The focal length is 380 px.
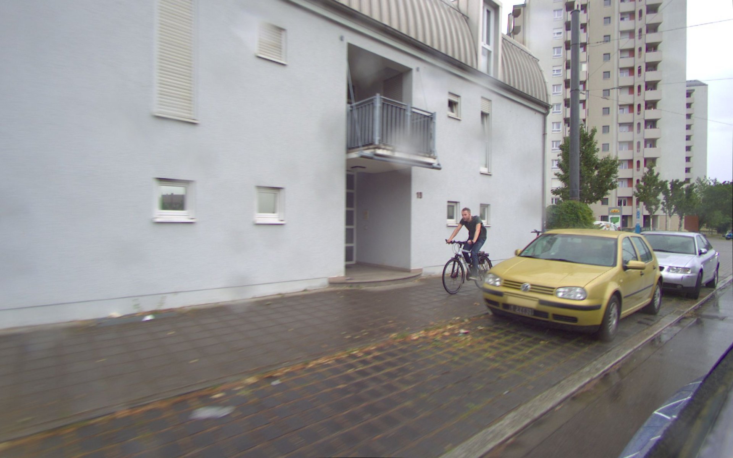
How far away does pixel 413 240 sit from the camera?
31.5 ft

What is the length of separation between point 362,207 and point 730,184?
81.2 m

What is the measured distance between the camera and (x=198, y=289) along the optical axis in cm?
624

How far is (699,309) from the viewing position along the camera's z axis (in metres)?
7.19

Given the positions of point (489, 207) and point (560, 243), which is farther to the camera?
point (489, 207)

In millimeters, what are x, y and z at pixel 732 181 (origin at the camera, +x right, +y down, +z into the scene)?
(64010, -7096, 65330)

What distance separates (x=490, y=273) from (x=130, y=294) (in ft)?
17.7

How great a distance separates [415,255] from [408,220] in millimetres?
858

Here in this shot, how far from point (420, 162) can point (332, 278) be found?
317 centimetres

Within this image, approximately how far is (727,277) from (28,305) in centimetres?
1696

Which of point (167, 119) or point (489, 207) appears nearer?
point (167, 119)

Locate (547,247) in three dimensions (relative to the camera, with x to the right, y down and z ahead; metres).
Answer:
(3.51, 0.41, 7.17)

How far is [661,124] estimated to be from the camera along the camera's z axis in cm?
5390

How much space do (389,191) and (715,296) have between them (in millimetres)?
7777

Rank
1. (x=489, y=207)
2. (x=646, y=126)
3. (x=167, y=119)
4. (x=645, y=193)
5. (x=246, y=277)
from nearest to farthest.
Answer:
(x=167, y=119), (x=246, y=277), (x=489, y=207), (x=645, y=193), (x=646, y=126)

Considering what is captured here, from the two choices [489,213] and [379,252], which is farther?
[489,213]

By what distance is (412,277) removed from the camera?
907 cm

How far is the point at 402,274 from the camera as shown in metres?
8.92

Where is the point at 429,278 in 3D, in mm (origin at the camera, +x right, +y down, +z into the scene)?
(1664, 1266, 9336)

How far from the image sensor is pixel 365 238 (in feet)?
36.0

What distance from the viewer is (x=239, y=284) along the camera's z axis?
6.67 meters

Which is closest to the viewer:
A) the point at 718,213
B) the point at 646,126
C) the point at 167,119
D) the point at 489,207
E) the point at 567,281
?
the point at 567,281

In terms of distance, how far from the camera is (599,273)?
499 cm
